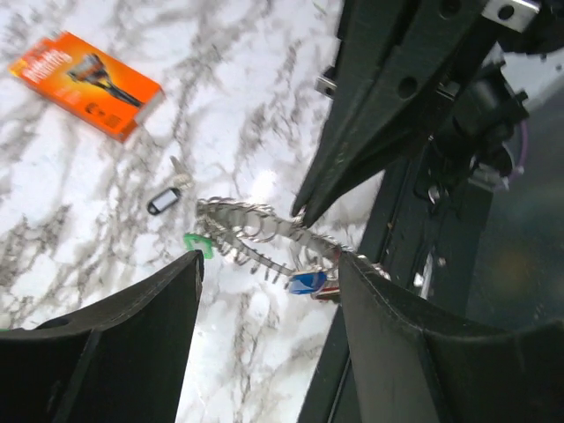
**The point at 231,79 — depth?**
54.1 cm

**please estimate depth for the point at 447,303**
45.4 cm

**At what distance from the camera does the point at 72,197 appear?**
45.8 cm

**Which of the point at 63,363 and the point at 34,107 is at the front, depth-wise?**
the point at 63,363

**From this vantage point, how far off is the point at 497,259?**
48.1 cm

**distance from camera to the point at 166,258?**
44.4 cm

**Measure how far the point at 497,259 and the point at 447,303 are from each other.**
10.4 cm

